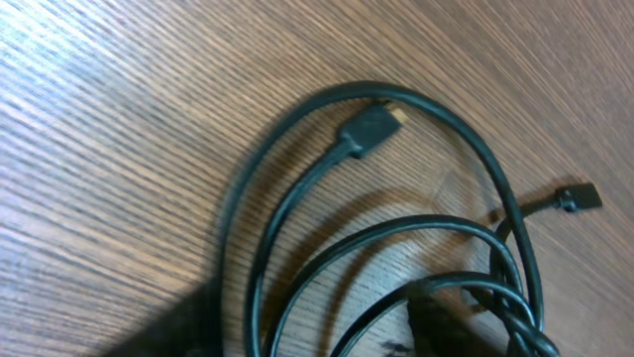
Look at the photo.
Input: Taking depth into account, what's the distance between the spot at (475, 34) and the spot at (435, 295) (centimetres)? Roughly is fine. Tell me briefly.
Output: roughly 12 cm
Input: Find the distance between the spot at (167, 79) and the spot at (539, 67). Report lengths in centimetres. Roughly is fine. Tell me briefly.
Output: Around 17 cm, point to point.
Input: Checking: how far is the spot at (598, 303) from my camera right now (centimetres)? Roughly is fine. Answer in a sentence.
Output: It's 21 cm away.
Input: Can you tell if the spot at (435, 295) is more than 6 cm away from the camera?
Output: Yes.
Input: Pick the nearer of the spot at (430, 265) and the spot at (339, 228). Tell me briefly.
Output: Going with the spot at (339, 228).
